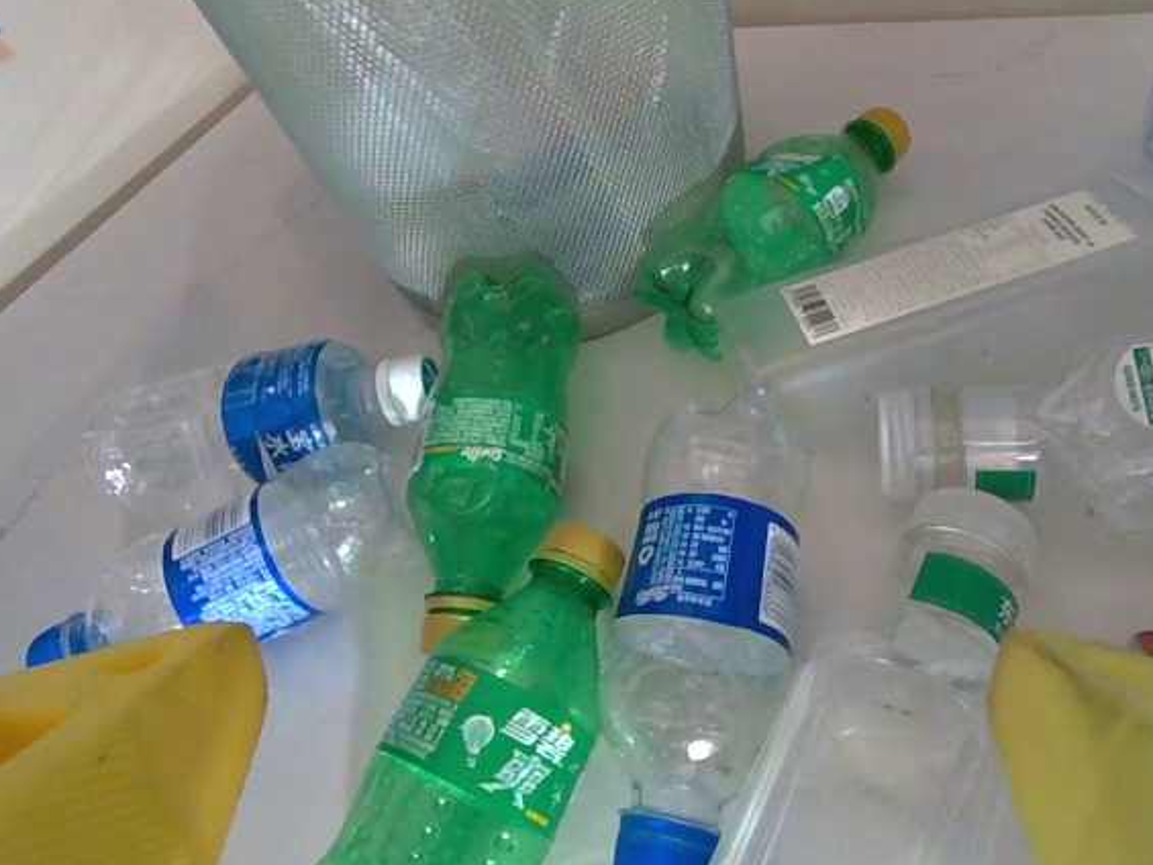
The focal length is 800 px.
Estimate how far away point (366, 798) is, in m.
0.228
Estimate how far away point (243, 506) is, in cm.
30.9
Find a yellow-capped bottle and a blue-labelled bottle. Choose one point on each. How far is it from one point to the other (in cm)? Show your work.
Yellow-capped bottle: pixel (488, 719), depth ≈ 22.9 cm
Blue-labelled bottle: pixel (713, 596), depth ≈ 24.1 cm
Difference in the image plane ≈ 7.3 cm
Depth difference = 24.1 - 22.9 = 1.2 cm
Straight-line distance = √(difference in the image plane² + depth difference²) = √(7.3² + 1.2²) = 7.4 cm
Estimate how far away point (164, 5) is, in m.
0.706
